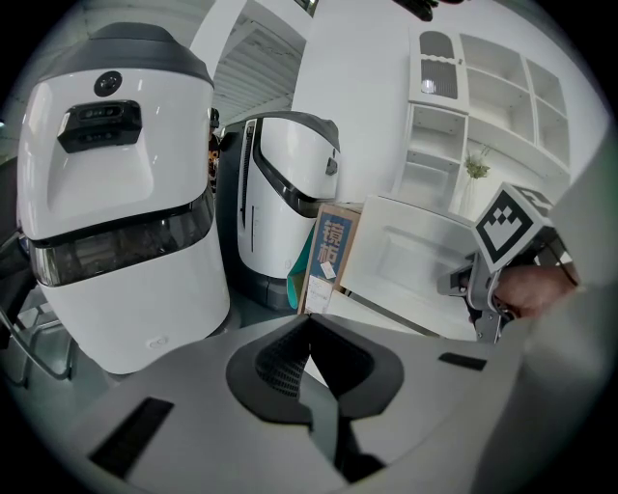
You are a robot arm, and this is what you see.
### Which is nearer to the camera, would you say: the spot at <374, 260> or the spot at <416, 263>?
spot at <416, 263>

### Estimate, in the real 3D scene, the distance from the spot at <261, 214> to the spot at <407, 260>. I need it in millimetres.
594

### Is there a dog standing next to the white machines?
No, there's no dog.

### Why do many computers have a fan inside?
A fan moves air through the computer to keep its parts from overheating.

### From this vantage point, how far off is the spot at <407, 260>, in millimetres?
235

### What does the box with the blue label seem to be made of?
It seems to be made of brown cardboard.

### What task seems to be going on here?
Someone seems to be using hand-held grippers near some white furniture, but the exact task isn't clear.

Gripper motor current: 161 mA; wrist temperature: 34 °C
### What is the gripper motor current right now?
161 mA

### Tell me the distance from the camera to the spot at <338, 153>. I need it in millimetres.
752

